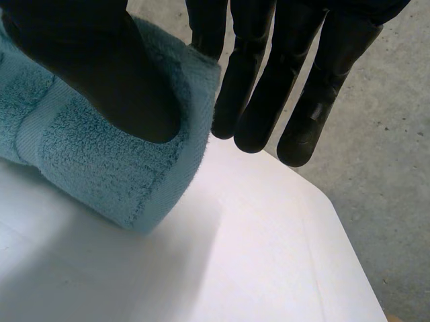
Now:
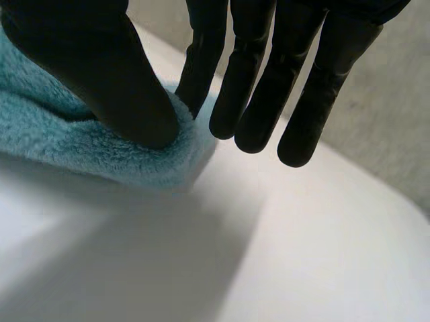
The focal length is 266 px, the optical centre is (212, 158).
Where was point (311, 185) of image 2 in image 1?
[231, 187]
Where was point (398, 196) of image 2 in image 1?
[312, 189]
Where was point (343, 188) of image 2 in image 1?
[262, 186]
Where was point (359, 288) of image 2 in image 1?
[258, 276]
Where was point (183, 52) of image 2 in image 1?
hidden
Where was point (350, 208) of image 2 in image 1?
[264, 206]
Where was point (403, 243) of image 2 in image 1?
[306, 232]
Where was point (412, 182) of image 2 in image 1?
[324, 176]
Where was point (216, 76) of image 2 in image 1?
hidden
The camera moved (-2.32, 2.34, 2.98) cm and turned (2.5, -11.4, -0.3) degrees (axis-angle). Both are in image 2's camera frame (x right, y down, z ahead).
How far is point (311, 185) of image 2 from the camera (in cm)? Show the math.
Same point in image 1: (231, 187)
Lens distortion: small
Without the rotation = (231, 187) rotated by (-2.5, 11.4, 0.3) degrees = (286, 200)
Disparity in x = 286 - 311 = -25 px
Pixels from centre = 286 - 212 = 74 px
Depth = (focal length · move right - pixels from centre · move ahead) / disparity = (266 · (-2.32) - 74 · 2.98) / (-25) = (-617.12 - 220.52) / (-25) = -837.64 / (-25) = 33.5 cm
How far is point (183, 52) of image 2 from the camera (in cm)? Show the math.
Same point in image 1: hidden, so can't triangulate
Estimated depth ≈ 67.3 cm
